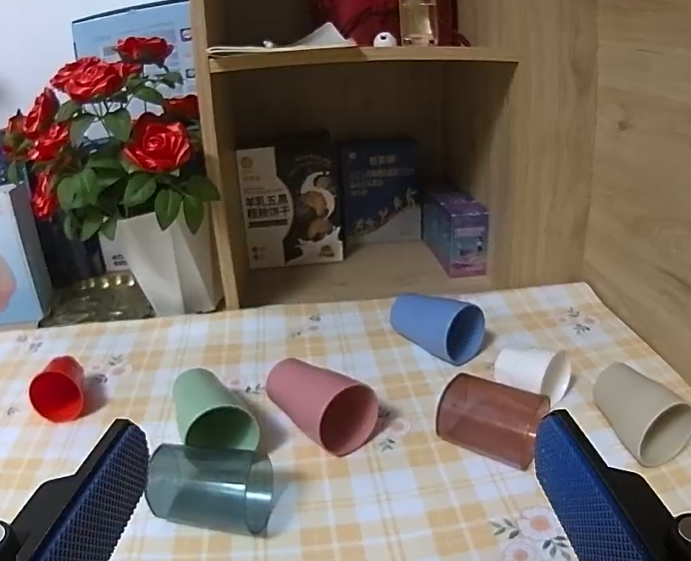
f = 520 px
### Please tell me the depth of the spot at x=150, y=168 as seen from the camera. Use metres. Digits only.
0.586

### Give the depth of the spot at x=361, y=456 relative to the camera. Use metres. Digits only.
0.477

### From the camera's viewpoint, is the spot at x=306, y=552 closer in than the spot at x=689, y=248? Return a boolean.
True

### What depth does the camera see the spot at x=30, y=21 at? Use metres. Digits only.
0.845

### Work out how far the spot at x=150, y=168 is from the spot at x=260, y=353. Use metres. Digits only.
0.267

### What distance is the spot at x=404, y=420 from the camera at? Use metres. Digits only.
0.522

